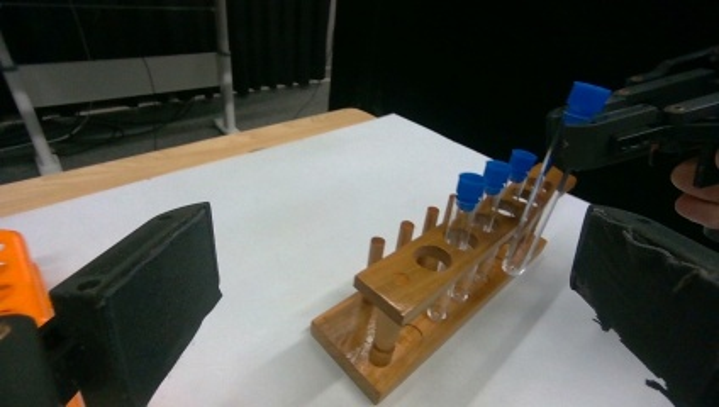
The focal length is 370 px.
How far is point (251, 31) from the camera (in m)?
2.165
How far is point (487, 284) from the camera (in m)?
0.306
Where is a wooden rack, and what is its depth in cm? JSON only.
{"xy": [379, 334], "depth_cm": 22.0}
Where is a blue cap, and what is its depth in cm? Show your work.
Location: (587, 97)
Edges: (580, 122), (592, 85)
Span in pixels = √((592 − 580)² + (122 − 85)²) = 39 px
Actual span ≈ 1.8 cm
Distance from the camera = focal length × actual span ÷ span in pixels = 370 × 1.8 ÷ 39 = 17.1 cm
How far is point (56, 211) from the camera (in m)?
0.334
